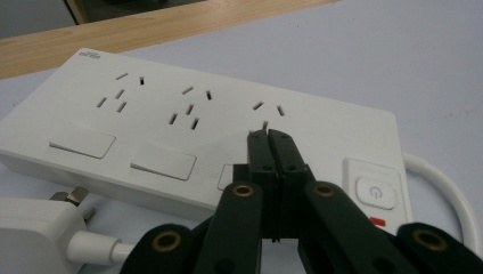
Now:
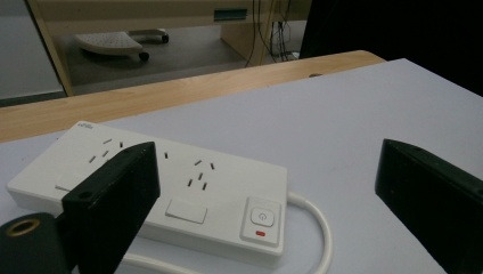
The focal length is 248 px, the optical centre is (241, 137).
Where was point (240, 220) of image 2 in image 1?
hidden
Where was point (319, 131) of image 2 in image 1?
[418, 61]
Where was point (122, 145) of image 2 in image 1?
[143, 82]
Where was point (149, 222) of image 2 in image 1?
[195, 200]
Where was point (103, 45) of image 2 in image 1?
out of view
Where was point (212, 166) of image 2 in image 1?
[280, 110]
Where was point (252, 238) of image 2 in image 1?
hidden
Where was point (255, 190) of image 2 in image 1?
[354, 147]
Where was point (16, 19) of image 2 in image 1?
out of view
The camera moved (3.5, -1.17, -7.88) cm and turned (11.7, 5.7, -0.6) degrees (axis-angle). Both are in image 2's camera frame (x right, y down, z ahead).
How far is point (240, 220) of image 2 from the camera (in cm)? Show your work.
Same point in image 1: hidden, so can't triangulate
Depth ≈ 19.0 cm
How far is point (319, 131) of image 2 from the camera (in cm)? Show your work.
Same point in image 1: (418, 61)
Lens distortion: small
With the camera's turn undone = (418, 61) rotated by (-11.7, -5.7, 0.6) degrees = (378, 118)
Shift in x = 378 - 319 = 59 px
Pixels from centre = 378 - 241 = 137 px
Depth = (focal length · move right - pixels from centre · move ahead) / shift = (248 · 3.5 - 137 · (-7.88)) / 59 = (868 - (-1079.56)) / 59 = 1947.56 / 59 = 33.0 cm
